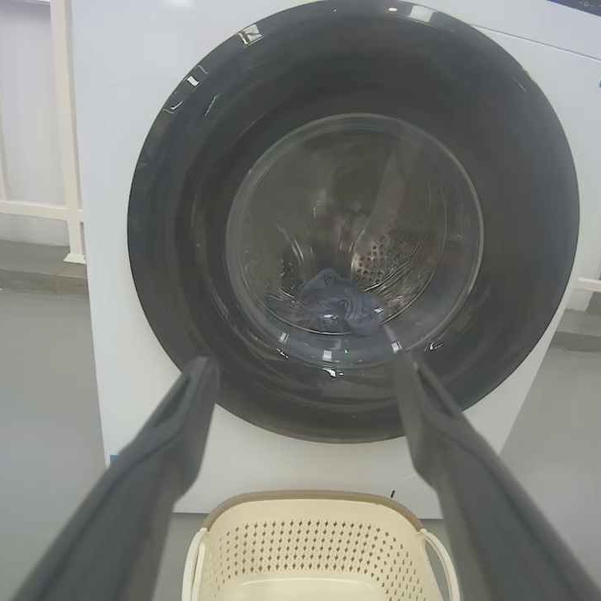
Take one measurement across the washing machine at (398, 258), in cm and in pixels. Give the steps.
Physical size: about 55.0 cm
Edge pixels: (88, 258), (582, 258)
Size in the image = 582 - 88 = 494 px
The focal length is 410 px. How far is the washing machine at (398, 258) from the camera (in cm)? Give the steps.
Depth = focal length * physical size / size in the image = 410 * 55.0 / 494 = 45.6 cm
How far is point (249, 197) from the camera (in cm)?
44.3
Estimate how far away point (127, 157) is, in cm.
40.6
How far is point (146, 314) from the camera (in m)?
0.45
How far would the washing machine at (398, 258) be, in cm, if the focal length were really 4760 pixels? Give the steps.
Depth = focal length * physical size / size in the image = 4760 * 55.0 / 494 = 530.0 cm
